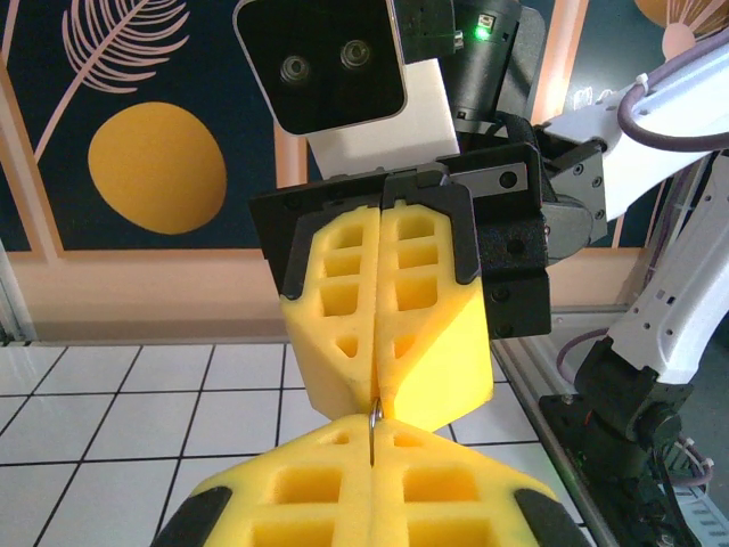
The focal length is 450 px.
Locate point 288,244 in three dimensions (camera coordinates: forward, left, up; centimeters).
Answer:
(16.4, 2.7, 1.1)

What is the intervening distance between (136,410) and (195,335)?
212mm

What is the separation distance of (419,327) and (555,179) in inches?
6.75

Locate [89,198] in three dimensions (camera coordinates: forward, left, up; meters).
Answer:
(0.612, 0.374, 0.106)

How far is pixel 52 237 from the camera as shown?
2.070 ft

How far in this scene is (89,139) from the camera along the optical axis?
0.575 m

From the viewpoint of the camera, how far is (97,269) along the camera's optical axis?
0.660 metres

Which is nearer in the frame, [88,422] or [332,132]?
[332,132]

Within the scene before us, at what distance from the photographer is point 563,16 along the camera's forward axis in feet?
1.842

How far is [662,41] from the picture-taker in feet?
1.933

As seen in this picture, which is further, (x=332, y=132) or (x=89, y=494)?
(x=89, y=494)

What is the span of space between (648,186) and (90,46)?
0.597 meters

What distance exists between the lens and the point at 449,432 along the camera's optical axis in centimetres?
52.3

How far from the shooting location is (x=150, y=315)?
0.704m

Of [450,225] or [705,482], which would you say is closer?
[450,225]

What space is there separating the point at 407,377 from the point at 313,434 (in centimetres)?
2.3

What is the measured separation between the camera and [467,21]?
7.34 inches

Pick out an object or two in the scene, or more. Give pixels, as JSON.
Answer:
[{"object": "keyring", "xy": [373, 434]}]
